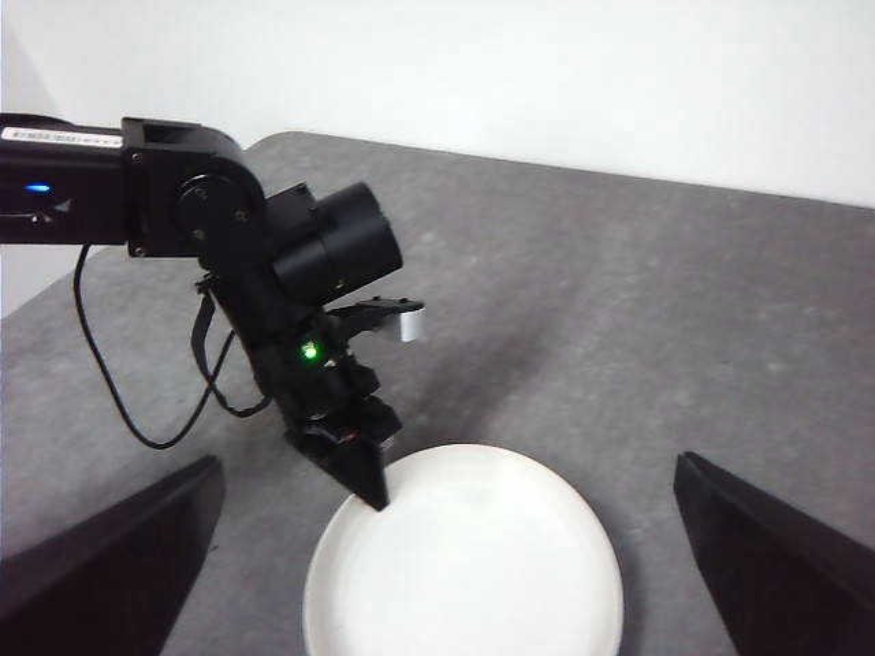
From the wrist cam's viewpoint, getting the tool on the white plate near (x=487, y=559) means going down.
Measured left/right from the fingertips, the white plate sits 2.8 cm right.
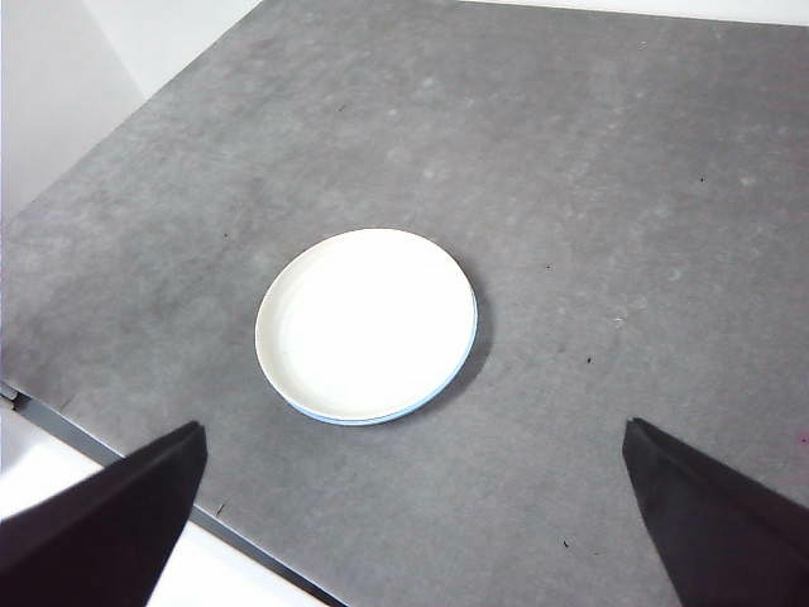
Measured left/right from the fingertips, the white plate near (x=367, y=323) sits 4.5 cm left.
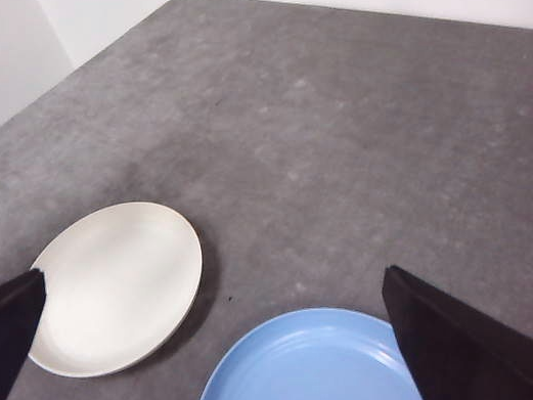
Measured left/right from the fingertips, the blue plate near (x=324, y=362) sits 9.0 cm right.
